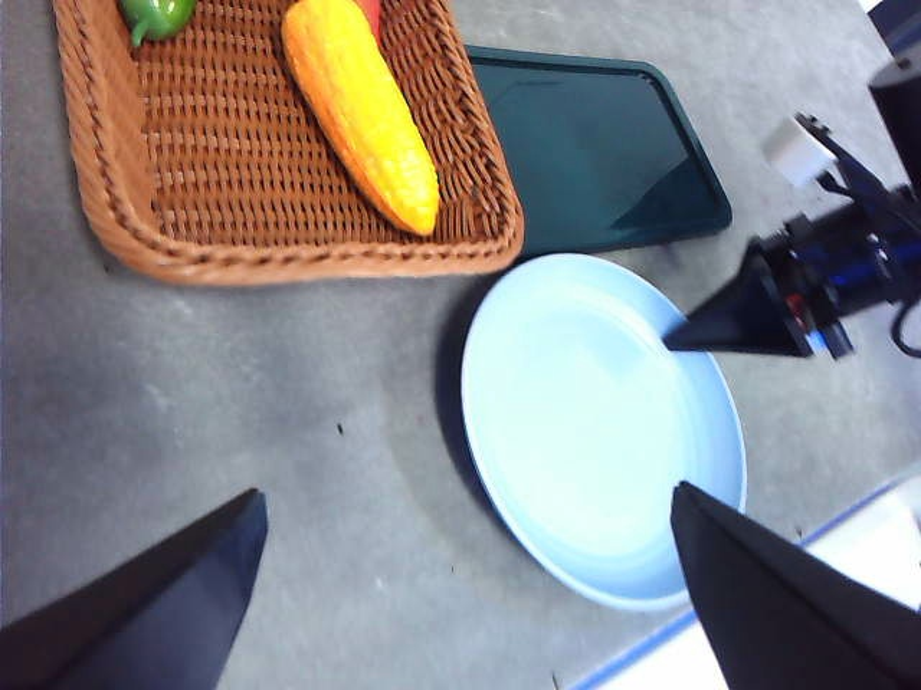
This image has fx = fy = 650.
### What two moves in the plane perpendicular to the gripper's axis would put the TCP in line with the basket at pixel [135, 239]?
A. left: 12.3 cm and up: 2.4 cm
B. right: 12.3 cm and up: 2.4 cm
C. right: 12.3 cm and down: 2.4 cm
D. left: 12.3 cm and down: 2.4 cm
A

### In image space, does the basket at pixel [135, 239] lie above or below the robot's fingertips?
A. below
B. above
B

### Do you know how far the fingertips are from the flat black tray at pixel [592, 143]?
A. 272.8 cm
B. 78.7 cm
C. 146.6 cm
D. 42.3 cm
D

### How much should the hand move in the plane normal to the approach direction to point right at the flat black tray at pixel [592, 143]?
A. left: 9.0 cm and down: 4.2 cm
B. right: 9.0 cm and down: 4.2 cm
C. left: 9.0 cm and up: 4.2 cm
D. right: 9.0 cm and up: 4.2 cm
D

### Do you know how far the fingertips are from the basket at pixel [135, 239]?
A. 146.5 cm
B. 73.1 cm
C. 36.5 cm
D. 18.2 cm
D

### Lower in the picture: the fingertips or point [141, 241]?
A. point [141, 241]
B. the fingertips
B

